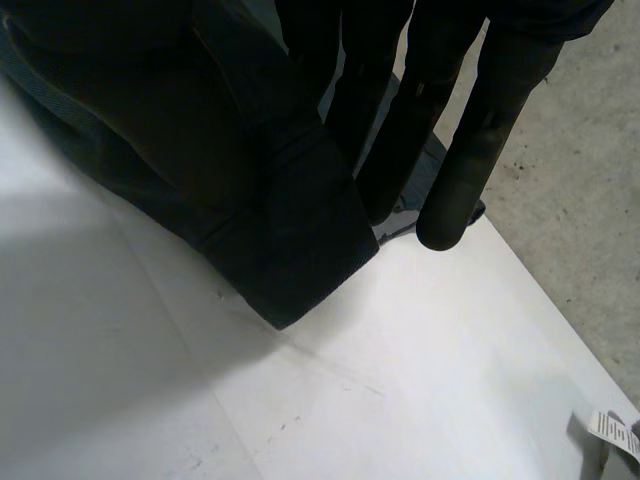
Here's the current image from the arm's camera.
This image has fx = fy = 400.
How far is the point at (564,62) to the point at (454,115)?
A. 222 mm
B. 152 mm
B
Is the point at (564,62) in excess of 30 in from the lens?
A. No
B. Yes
A
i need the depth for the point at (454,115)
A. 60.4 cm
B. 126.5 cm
A
